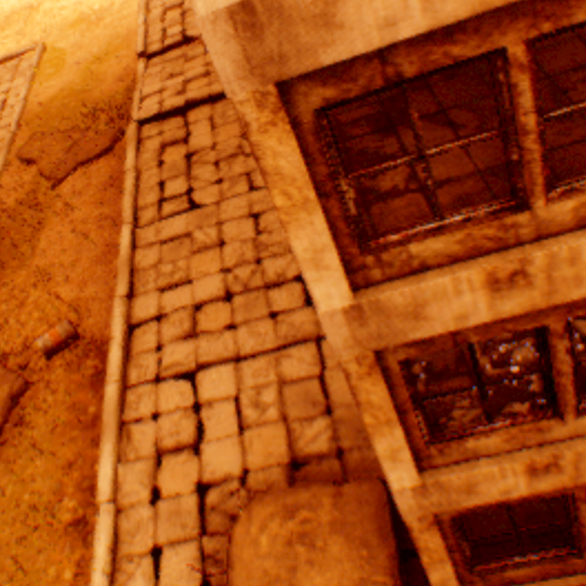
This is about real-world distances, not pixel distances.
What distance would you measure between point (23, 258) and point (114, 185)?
344cm

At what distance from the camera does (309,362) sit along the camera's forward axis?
14344mm

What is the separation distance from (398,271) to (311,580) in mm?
6516

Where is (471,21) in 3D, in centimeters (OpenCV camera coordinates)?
(118, -185, 477)

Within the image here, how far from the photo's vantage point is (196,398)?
1447 centimetres

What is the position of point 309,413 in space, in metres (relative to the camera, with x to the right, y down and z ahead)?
(0.17, 2.01, 13.68)

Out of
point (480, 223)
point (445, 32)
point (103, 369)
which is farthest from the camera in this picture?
point (103, 369)

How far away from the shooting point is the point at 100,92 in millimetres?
25013

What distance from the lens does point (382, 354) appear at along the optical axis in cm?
719

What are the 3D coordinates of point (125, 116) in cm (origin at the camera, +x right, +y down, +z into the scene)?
(-578, -608, 2326)

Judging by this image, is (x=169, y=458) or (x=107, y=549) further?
(x=169, y=458)

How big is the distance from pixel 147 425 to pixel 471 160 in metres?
9.30

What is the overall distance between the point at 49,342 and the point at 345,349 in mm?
11119

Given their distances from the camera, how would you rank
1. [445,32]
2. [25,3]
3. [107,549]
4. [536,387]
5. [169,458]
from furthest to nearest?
[25,3] > [169,458] > [107,549] > [536,387] > [445,32]

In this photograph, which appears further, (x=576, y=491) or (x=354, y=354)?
(x=576, y=491)

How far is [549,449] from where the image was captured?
336 inches

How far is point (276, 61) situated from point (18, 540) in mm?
11398

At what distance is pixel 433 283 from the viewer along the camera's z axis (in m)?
6.39

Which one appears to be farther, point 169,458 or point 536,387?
point 169,458

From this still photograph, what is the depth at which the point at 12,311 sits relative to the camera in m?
18.4

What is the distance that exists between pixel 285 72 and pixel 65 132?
20.8 meters

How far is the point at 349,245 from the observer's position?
6.12m

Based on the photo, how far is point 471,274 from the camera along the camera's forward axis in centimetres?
637
